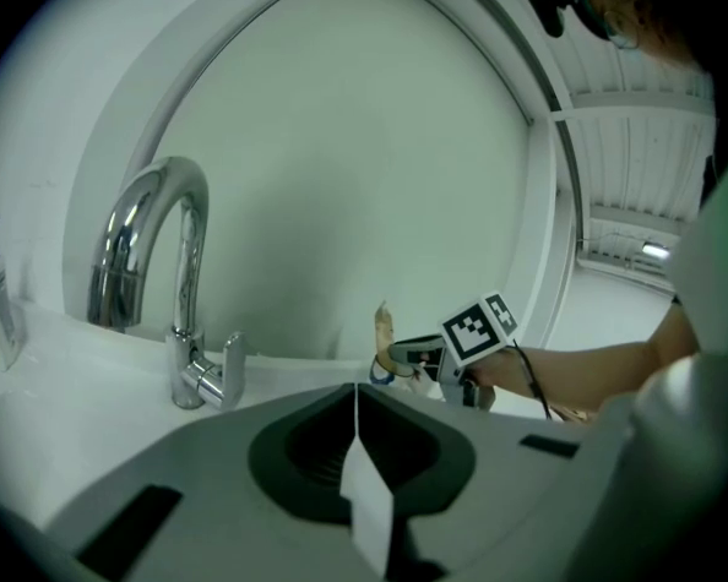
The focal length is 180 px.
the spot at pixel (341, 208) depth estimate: 0.407 metres
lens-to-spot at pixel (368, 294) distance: 0.502 metres
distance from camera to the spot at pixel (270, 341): 0.394 metres
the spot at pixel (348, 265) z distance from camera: 0.452 metres
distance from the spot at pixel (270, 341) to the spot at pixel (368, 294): 0.276 metres
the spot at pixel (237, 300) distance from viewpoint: 0.340 metres
